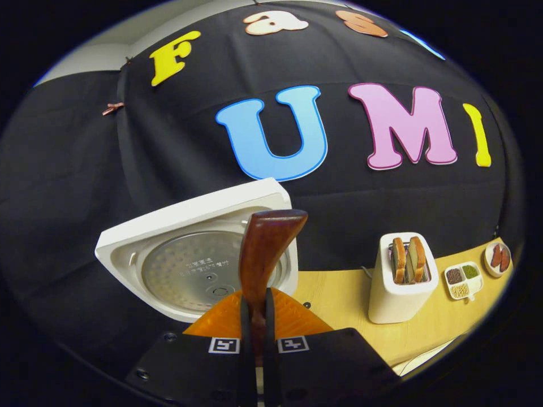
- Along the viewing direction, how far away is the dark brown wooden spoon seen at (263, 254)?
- ~93mm
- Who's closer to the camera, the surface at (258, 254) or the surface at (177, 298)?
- the surface at (258, 254)
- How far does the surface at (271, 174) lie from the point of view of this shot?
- ~564mm
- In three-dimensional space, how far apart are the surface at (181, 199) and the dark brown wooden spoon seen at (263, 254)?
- ~565mm
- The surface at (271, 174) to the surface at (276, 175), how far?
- ~17mm
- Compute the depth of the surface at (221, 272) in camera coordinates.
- ~195mm
